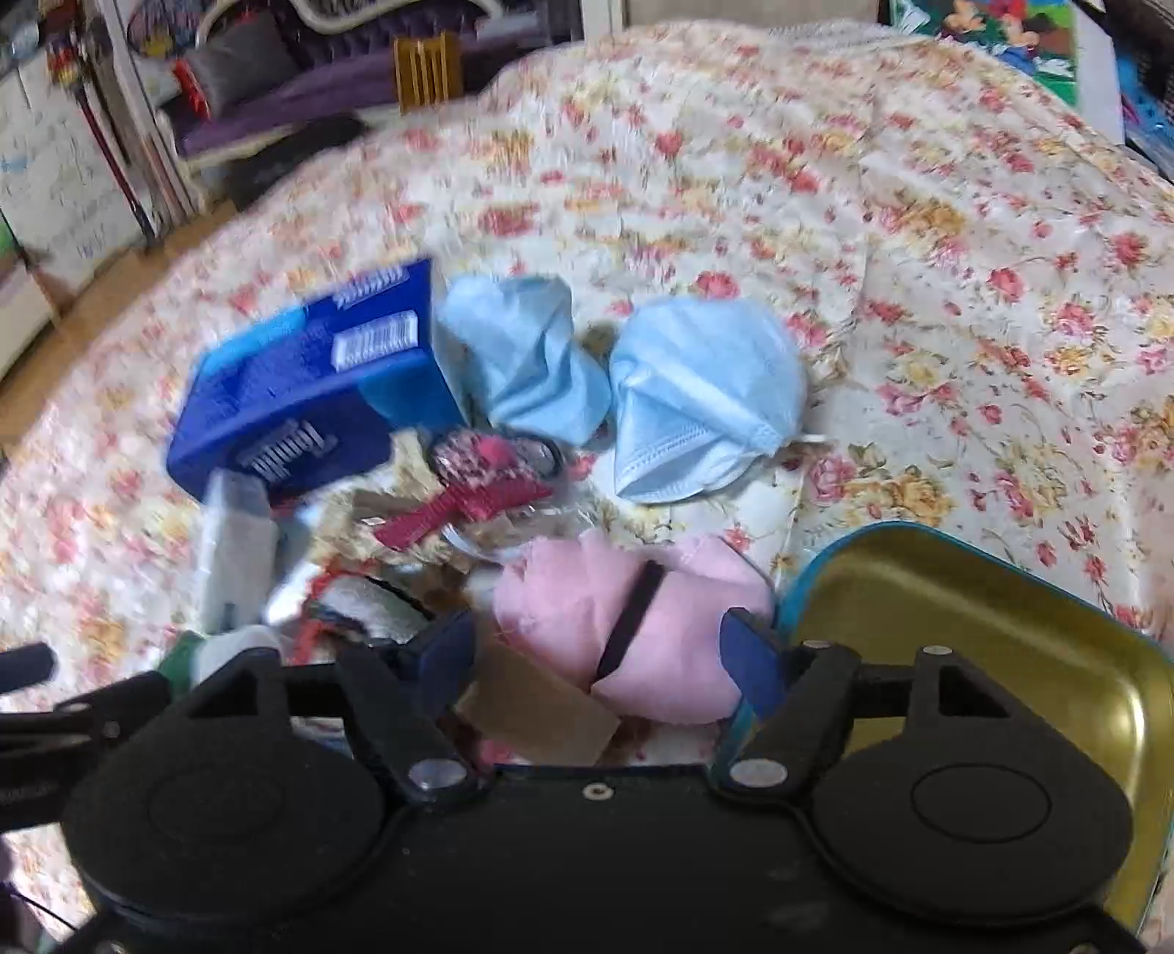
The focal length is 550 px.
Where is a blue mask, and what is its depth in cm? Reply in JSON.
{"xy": [706, 379], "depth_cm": 19.8}
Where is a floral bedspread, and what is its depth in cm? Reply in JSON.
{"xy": [963, 260], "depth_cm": 29.8}
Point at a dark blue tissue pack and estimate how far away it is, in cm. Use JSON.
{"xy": [299, 402], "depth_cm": 20.6}
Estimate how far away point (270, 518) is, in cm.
18.3
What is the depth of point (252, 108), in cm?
114.1
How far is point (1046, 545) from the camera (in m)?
0.193
